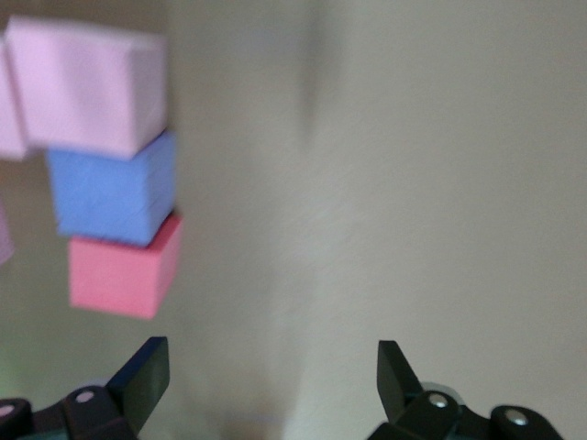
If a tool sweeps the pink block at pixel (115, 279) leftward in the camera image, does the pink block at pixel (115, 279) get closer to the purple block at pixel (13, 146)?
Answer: Yes
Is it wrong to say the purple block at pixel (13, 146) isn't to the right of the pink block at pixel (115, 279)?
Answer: No
